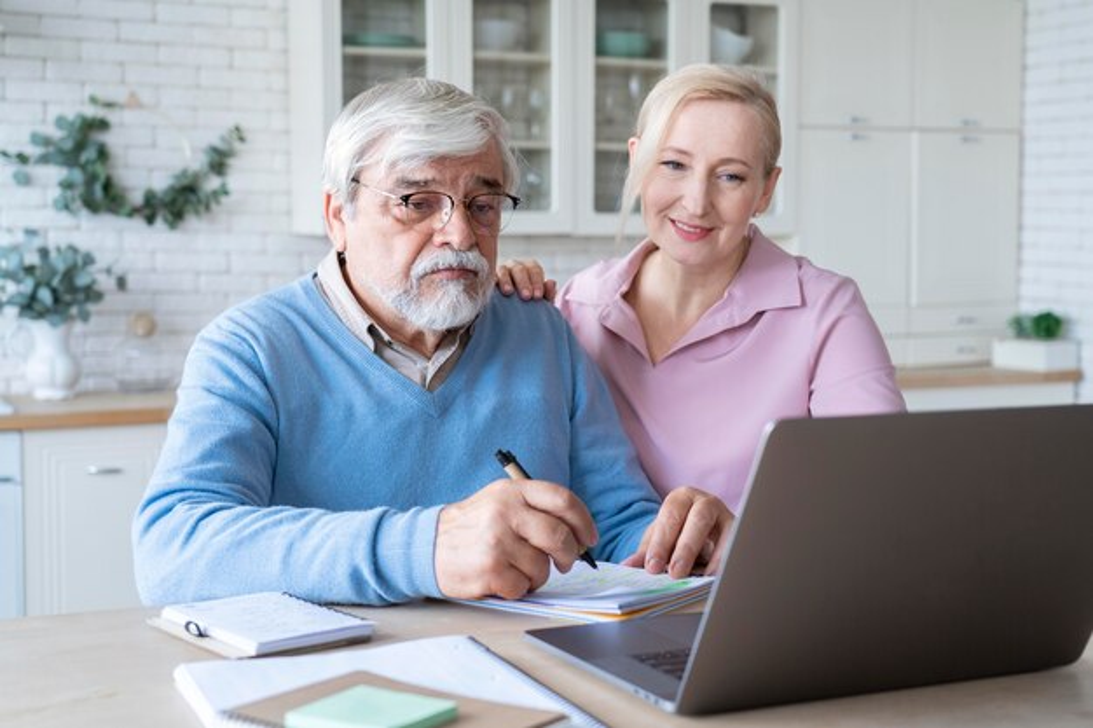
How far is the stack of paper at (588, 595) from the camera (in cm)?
166.0
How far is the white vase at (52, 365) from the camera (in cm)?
420.3
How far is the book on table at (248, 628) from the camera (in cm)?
148.4
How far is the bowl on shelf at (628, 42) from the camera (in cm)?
483.6
